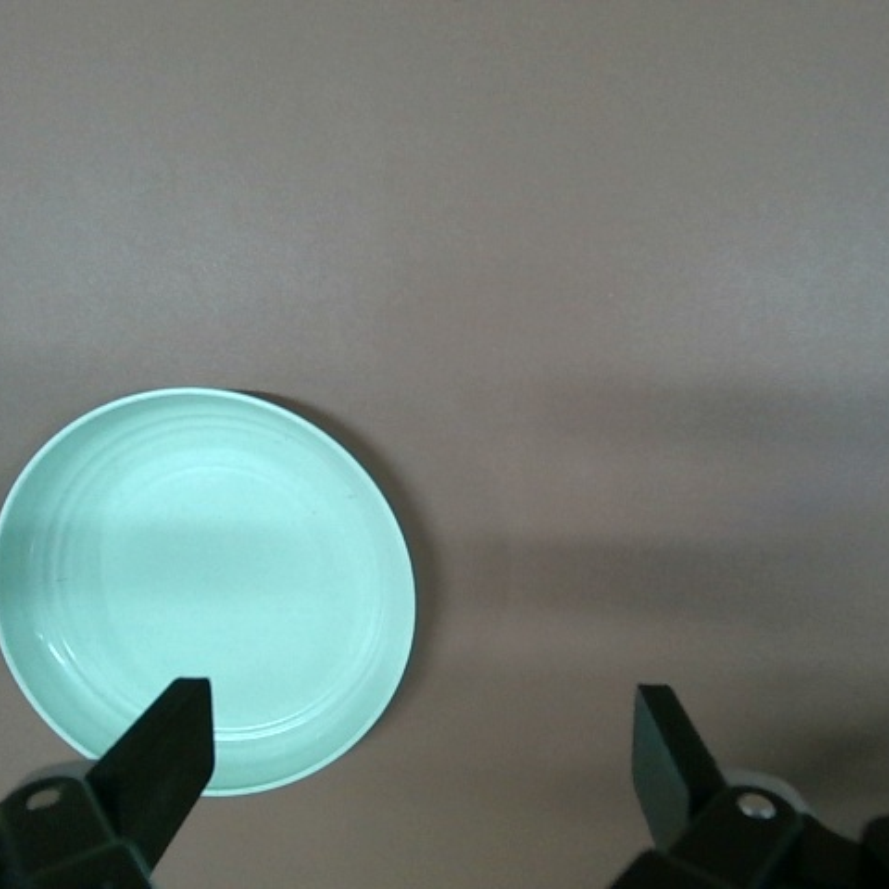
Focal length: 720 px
In the gripper's forward direction, the gap from the tips to the mint-green plate located at (95, 558) measures 19 centimeters.
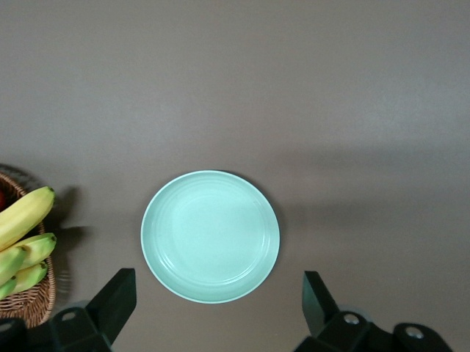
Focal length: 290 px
In the gripper's forward direction, the gap from the tips to the pale mint-green plate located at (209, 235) measures 26 centimeters.
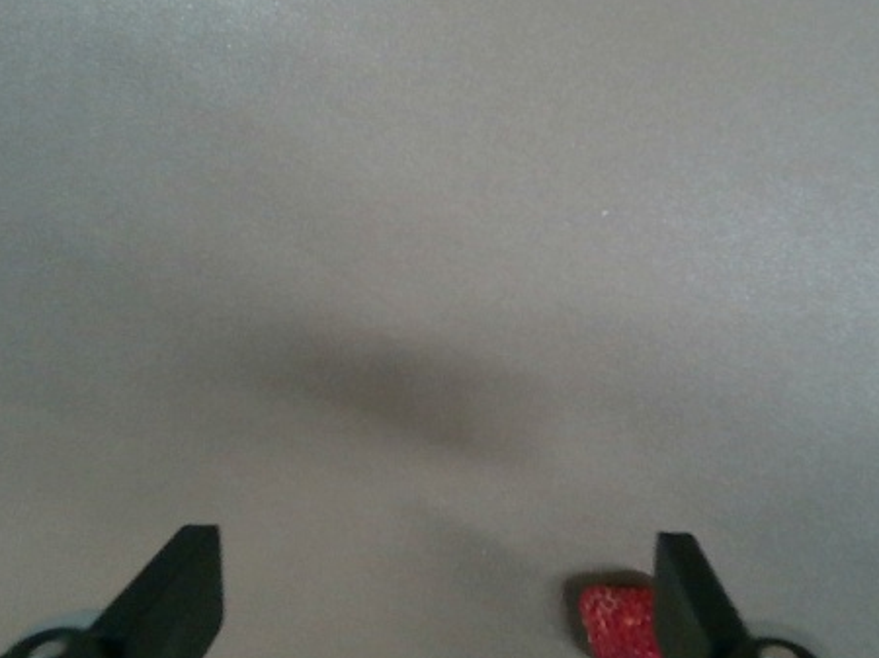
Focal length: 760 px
In the gripper's forward direction, the gap from the tips to the brown table cover located at (481, 106) measures 5 centimeters.
